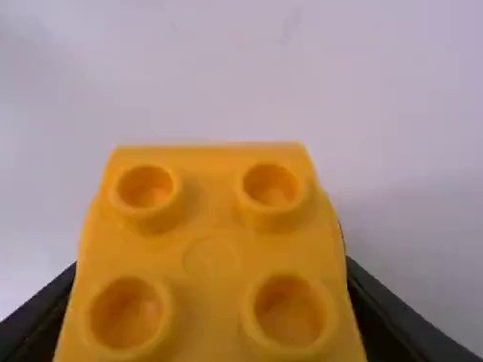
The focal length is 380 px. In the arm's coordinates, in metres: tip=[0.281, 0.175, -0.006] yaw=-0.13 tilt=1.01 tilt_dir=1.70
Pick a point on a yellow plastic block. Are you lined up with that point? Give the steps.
Yellow plastic block: pixel (212, 252)
Spot straight below the gripper: (216, 278)
Error right in the image ≈ 0.013 m
Error up in the image ≈ -0.001 m
Image right, in the arm's axes = (cos(yaw), sin(yaw)) = (cos(-0.13), sin(-0.13)) = (0.992, -0.130)
Image up, in the arm's axes = (-sin(yaw), cos(yaw)) = (0.130, 0.992)
Move = error right × image right + error up × image up = 0.013 × (0.992, -0.130) + (-0.001) × (0.130, 0.992) = (0.013, -0.003) m
New position = tip + move = (0.281, 0.175) + (0.013, -0.003) = (0.294, 0.172) m
Distance to move = √(0.013² + (-0.003)²) = 0.013 m
Lined up (within 0.02 m)? 0.013 < 0.02, so yes
